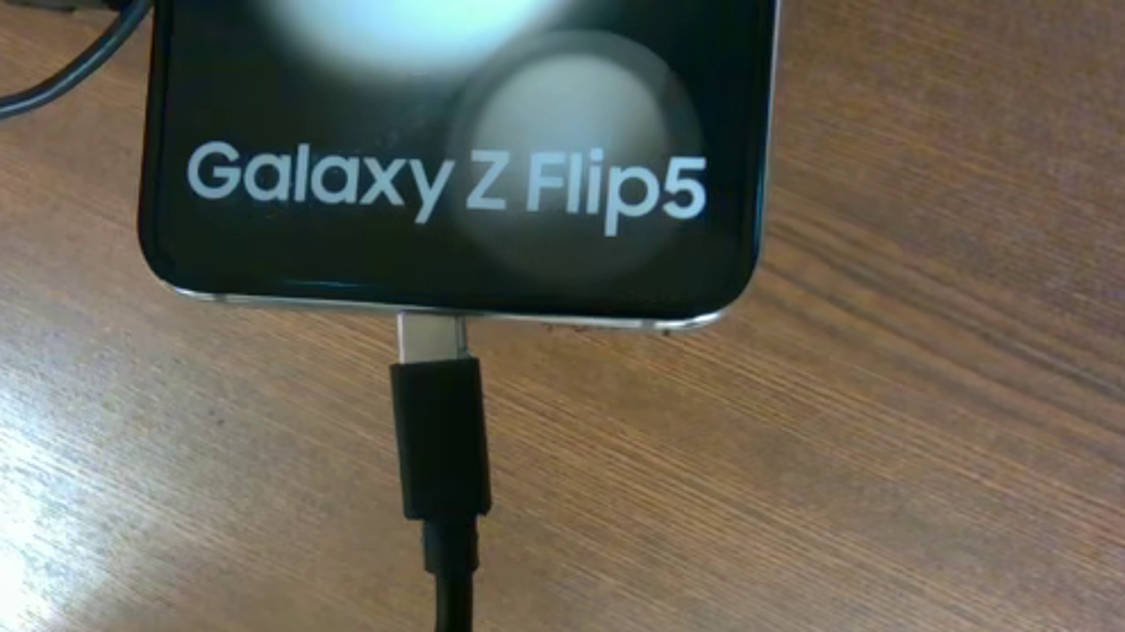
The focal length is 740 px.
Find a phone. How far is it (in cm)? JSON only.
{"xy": [473, 158], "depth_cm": 8.3}
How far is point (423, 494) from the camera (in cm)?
9.3
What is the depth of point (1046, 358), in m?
0.249
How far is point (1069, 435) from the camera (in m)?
0.249
